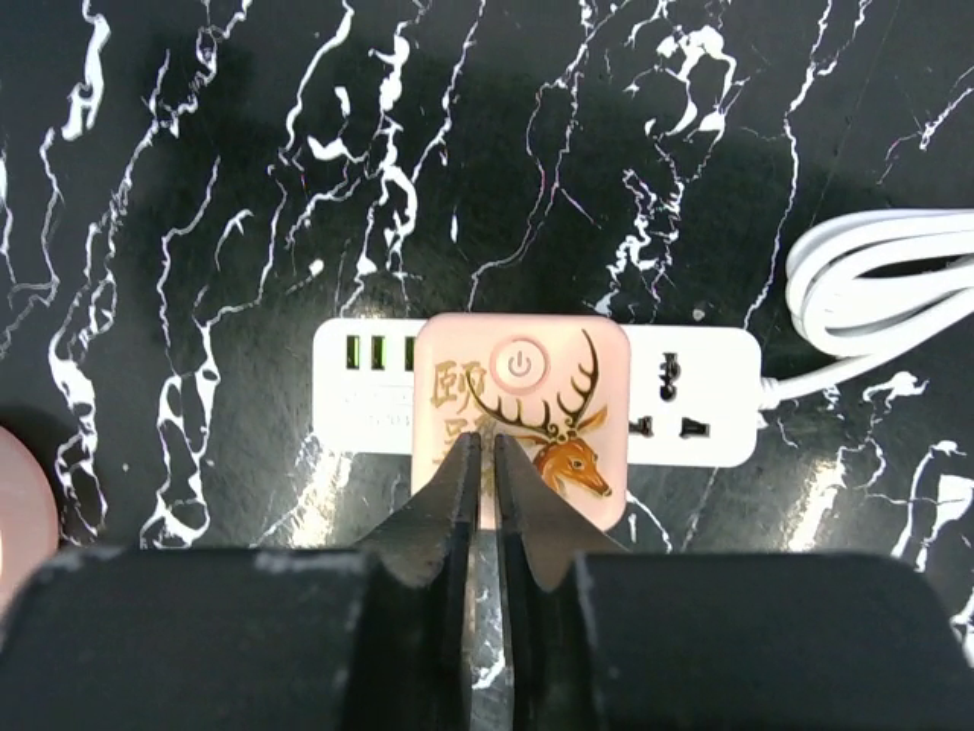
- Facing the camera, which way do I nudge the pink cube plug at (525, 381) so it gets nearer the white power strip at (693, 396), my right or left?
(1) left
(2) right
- (1) left
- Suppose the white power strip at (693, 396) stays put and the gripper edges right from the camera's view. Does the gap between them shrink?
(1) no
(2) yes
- (2) yes
